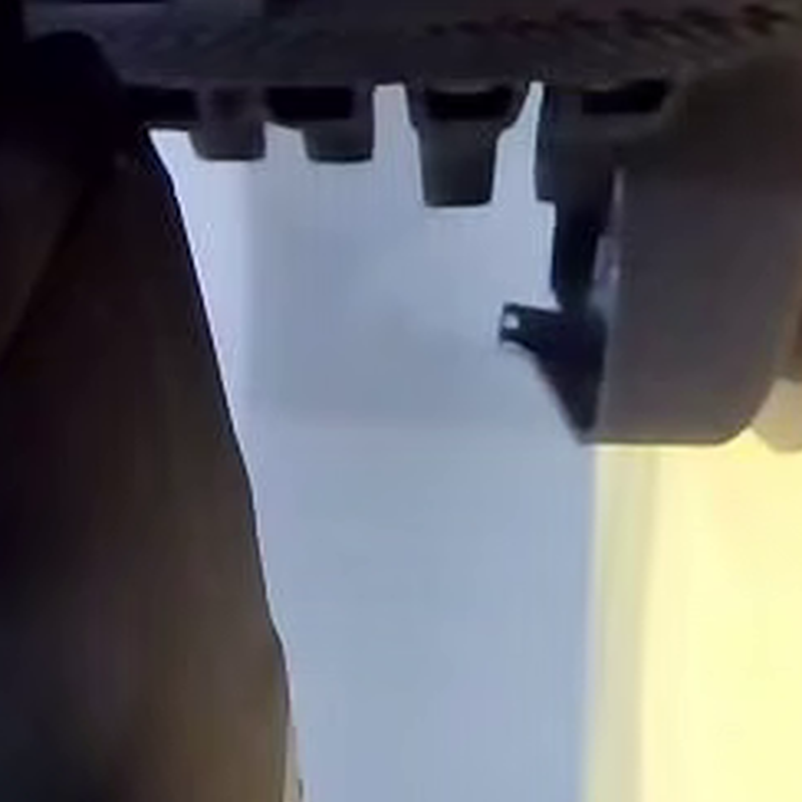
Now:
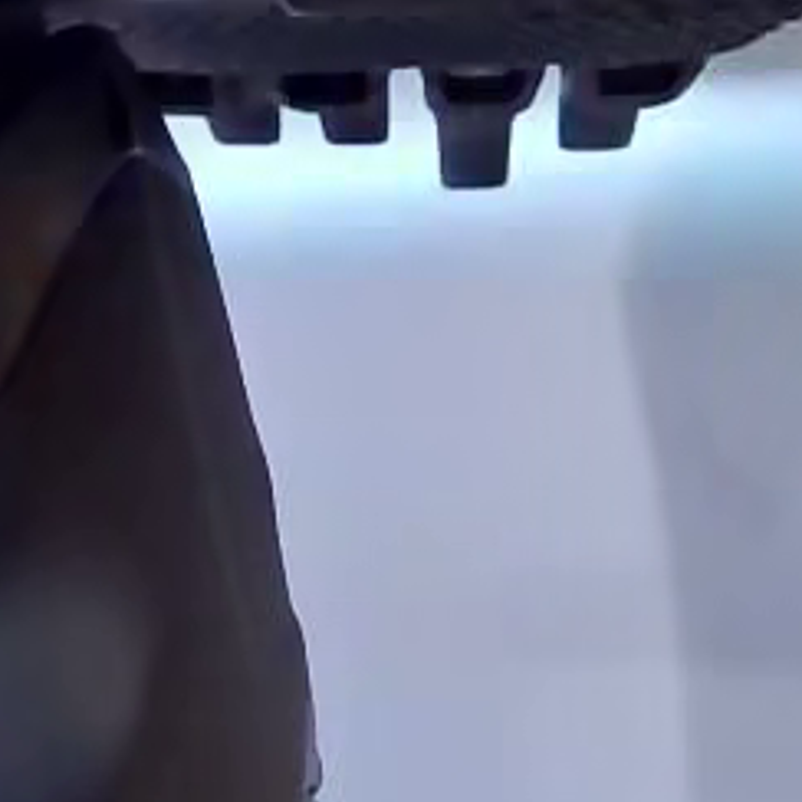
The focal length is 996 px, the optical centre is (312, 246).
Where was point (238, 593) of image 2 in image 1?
on the gripper
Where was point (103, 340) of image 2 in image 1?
on the gripper
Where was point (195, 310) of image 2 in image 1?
on the gripper
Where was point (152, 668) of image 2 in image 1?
on the gripper
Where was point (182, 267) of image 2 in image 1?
on the gripper
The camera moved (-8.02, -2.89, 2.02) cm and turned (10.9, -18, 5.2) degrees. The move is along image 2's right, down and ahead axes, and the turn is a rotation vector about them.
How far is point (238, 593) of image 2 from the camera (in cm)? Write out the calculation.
Match in image 1: it moves with the camera, so can't triangulate
Estimated depth ≈ 7.4 cm
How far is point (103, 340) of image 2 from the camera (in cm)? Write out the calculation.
Match in image 1: it moves with the camera, so can't triangulate
Estimated depth ≈ 6.0 cm
